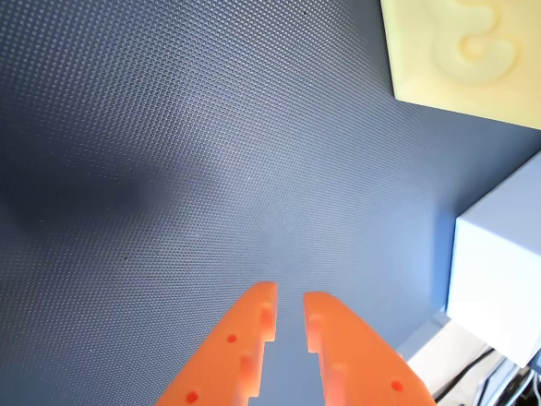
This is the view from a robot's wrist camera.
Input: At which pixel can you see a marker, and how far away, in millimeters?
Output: No marker visible.
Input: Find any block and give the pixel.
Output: x=474, y=41
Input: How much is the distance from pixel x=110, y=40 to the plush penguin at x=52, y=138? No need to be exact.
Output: Not in frame.
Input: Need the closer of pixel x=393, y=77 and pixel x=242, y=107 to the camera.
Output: Pixel x=242, y=107.
